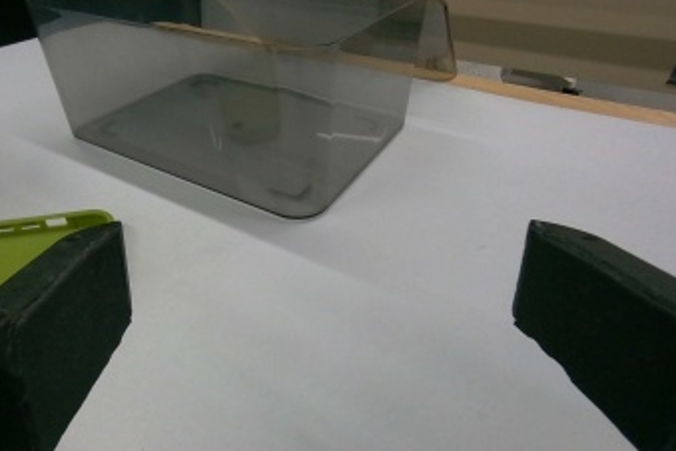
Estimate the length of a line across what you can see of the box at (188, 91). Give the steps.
Actual size: about 25.1 cm
Edge pixels: (57, 86), (408, 100)
Size in pixels = sqrt((408 - 57)^2 + (100 - 86)^2) = 351 px
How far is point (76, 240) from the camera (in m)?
0.082
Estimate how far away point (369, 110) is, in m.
0.260
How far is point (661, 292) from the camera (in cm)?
6.5
